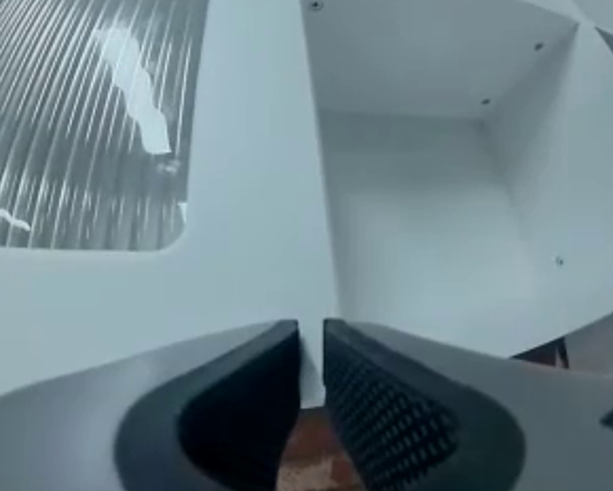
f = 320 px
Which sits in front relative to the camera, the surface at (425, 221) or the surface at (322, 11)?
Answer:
The surface at (322, 11)
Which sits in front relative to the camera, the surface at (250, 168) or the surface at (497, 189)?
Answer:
The surface at (250, 168)
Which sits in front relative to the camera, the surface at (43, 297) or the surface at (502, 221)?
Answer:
The surface at (43, 297)
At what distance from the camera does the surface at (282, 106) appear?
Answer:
Approximately 13.8 centimeters
